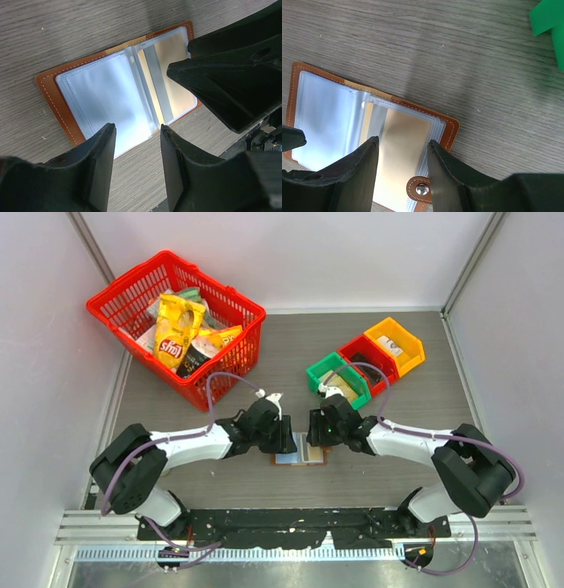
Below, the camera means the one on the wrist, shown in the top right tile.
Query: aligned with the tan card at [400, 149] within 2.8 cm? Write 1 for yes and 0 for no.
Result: 1
